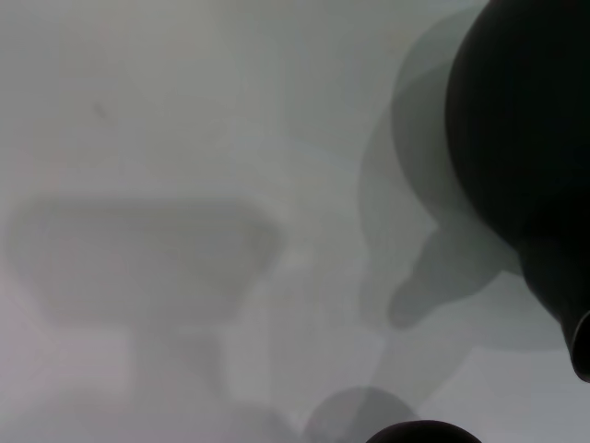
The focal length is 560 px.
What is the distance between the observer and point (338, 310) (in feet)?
0.722

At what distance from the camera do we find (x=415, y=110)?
0.810ft

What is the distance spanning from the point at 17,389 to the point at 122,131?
0.107 m

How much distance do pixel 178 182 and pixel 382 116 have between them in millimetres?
92

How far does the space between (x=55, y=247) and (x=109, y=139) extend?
4.9 cm

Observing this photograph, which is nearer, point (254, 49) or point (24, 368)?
point (24, 368)

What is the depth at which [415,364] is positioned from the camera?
21.7 centimetres

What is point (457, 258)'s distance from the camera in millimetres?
230

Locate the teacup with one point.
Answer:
[420,432]

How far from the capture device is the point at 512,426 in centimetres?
21.3

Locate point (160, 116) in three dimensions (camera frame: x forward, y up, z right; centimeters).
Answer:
(23.7, 4.5, -5.4)

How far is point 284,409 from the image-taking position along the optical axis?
209 mm

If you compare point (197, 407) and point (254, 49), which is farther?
point (254, 49)

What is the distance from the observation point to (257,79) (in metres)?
0.245

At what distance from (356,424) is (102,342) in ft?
0.324

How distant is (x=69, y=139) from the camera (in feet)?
0.761

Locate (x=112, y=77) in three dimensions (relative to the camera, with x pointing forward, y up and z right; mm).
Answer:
(241, 62, -75)
